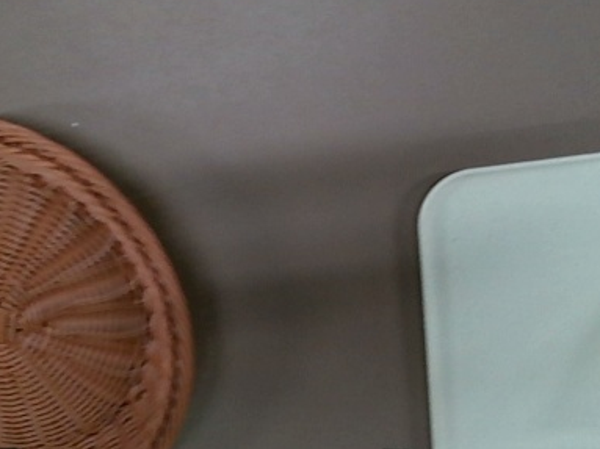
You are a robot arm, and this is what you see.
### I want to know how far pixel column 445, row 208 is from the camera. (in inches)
The range from the camera to pixel column 445, row 208 is 16.0 in.

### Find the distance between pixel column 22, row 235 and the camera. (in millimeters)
From where the picture was taken, pixel column 22, row 235 is about 391 mm away.

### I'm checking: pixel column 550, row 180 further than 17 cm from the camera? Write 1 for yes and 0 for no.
1

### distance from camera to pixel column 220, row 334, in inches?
From the viewpoint of this photo, pixel column 220, row 334 is 16.7 in away.

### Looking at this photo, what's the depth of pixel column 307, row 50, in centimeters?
From the lens, pixel column 307, row 50 is about 38.3 cm away.

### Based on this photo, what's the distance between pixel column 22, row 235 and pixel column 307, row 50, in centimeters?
A straight line from pixel column 22, row 235 to pixel column 307, row 50 would be 22.0 cm long.

